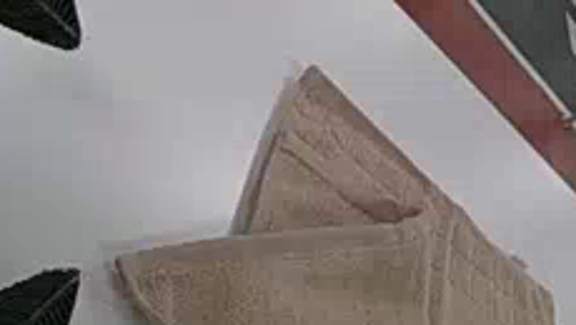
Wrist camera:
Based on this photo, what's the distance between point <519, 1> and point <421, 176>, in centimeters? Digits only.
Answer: 377.8
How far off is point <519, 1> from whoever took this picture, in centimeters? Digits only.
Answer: 370.9
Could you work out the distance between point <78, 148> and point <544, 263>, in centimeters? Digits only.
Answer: 45.9
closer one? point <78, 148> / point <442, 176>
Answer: point <78, 148>
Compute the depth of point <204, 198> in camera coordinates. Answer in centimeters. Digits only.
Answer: 28.2
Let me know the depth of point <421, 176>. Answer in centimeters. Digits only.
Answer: 42.1
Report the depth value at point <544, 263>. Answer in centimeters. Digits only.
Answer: 52.9
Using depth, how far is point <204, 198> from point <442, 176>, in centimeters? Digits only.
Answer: 24.5
